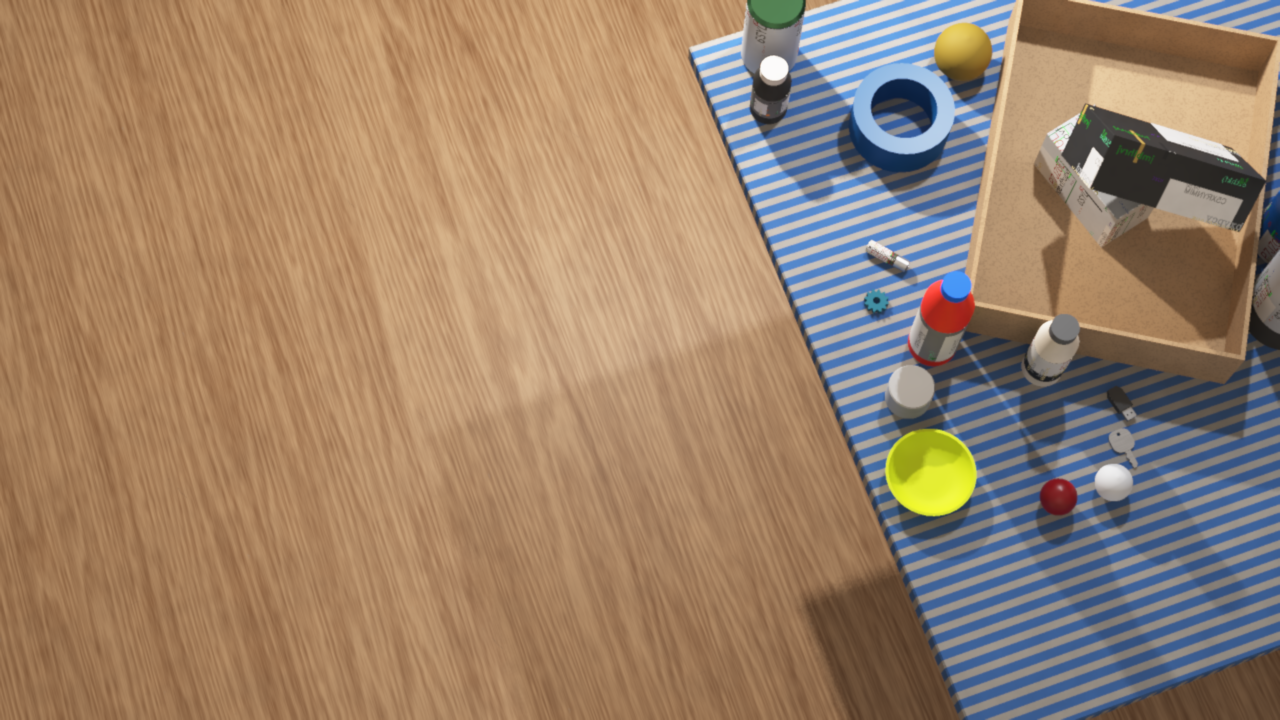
The estimated depth of the cylinder at (909,391) from the camera is 2.11 m.
In the real scene, the ball at (1113,482) and the plug at (1121,402) are separated by 0.11 m, point to point.
The range from the camera to the plug at (1121,402) is 2.14 m.
The picture puts the ball at (1113,482) at a depth of 2.07 m.
Along the camera's viewing axis, the spot at pixel (1106,521) is 2.10 m out.
Compared with the bottle at (1051,350), the spot at pixel (724,173) is farther from the lens by 1.01 m.
